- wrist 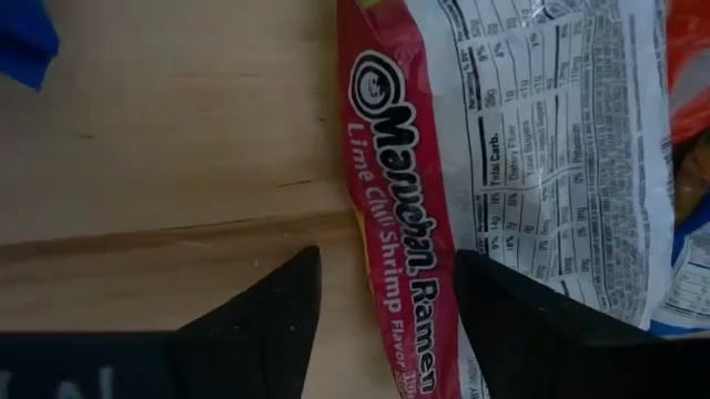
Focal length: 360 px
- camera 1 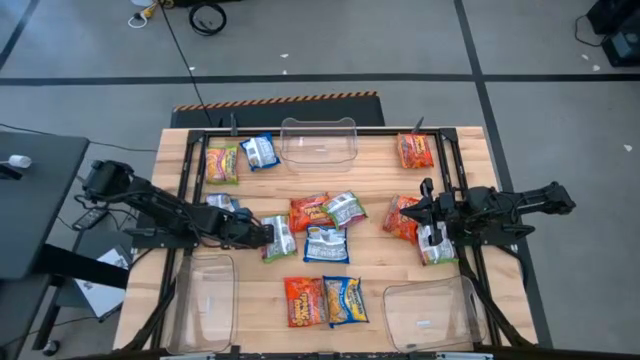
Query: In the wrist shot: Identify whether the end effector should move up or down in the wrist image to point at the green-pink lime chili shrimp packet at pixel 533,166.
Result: Camera frame says up.
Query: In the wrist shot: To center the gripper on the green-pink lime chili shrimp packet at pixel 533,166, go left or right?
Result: The green-pink lime chili shrimp packet at pixel 533,166? right.
